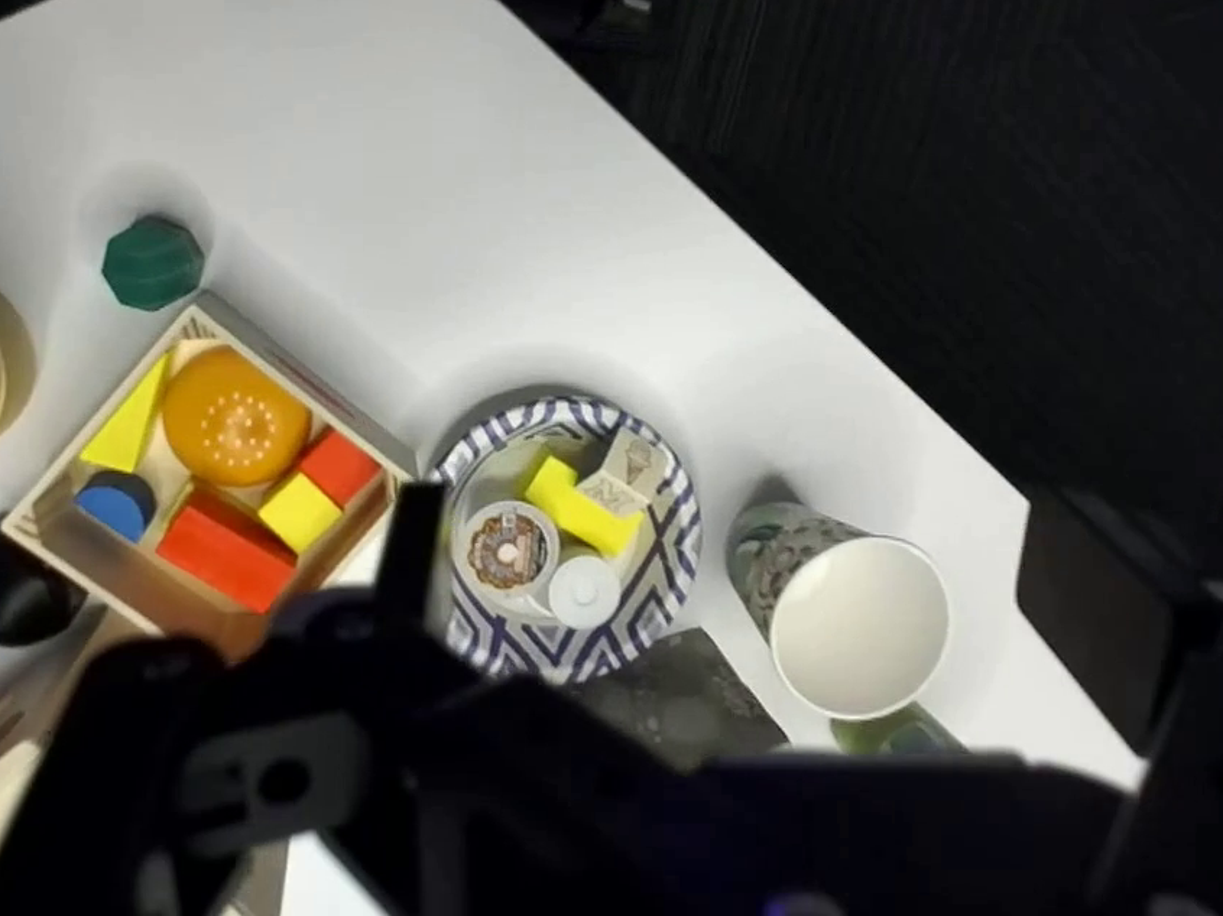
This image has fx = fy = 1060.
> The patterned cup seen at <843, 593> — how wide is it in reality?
It measures about 4.2 inches.
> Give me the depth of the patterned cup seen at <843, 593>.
About 20.8 inches.
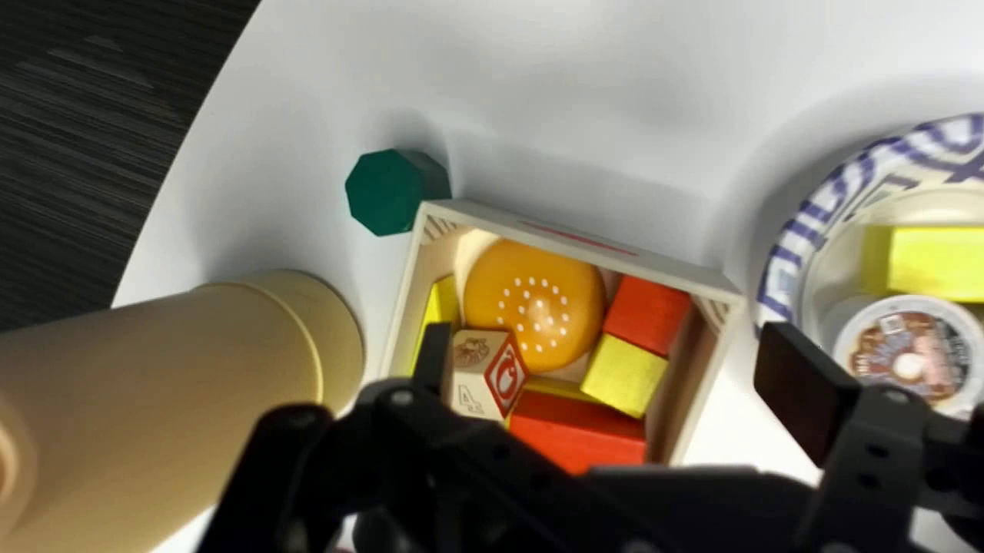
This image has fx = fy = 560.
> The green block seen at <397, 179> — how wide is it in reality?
It measures about 1.9 inches.
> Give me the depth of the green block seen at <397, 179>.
About 9.6 inches.
